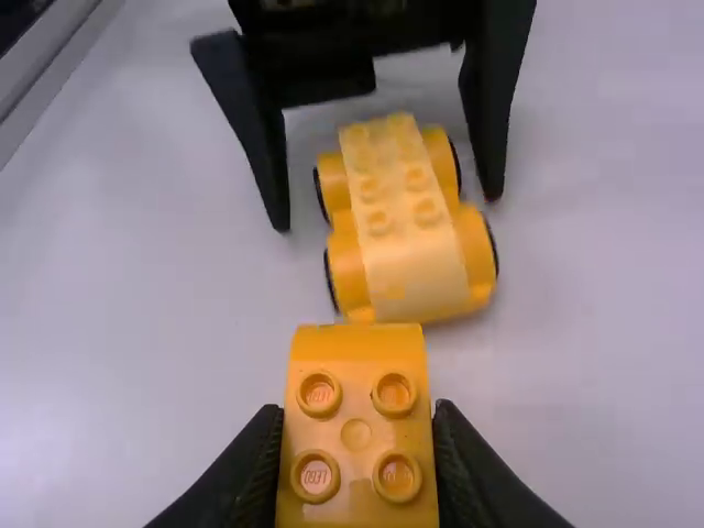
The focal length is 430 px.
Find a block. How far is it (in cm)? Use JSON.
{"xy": [358, 462], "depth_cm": 8.6}
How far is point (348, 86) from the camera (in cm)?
21.2
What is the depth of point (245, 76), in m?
0.164
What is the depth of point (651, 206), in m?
0.176
